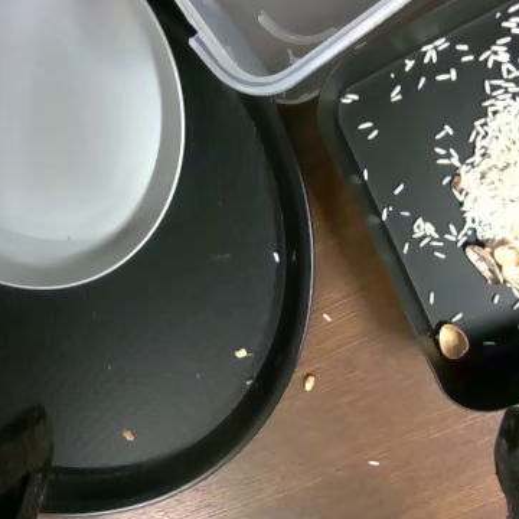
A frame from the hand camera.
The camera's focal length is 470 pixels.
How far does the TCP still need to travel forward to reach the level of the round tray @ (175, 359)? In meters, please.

around 0.170 m

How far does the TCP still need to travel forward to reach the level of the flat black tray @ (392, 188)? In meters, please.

around 0.172 m

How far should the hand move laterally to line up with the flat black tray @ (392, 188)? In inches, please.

2.5 in to the right

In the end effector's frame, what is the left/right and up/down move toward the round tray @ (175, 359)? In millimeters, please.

62 mm to the left, then 110 mm down

